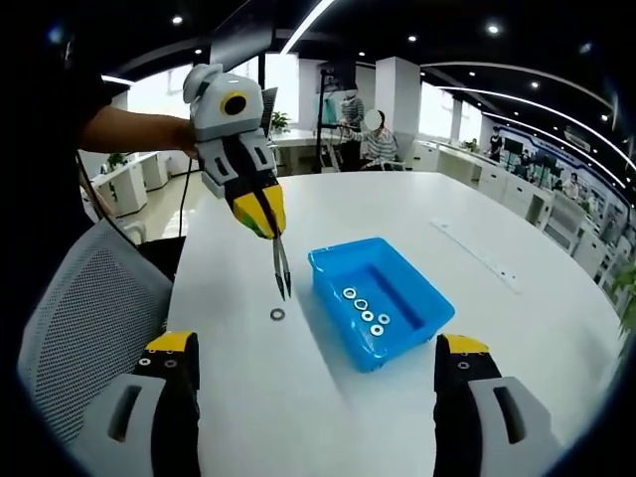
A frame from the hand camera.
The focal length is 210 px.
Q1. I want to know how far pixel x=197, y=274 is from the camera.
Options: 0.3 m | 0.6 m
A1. 0.3 m

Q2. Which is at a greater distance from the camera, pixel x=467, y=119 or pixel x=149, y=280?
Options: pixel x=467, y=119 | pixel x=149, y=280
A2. pixel x=467, y=119

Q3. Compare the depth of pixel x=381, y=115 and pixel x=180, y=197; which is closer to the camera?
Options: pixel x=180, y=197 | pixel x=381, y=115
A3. pixel x=381, y=115

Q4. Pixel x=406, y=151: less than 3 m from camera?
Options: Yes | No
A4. Yes

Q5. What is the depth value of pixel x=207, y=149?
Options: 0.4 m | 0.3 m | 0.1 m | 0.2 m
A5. 0.2 m

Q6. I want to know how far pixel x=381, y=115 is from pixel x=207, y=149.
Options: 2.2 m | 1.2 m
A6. 2.2 m

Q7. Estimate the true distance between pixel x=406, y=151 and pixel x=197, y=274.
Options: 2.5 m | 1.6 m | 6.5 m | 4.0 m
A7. 2.5 m

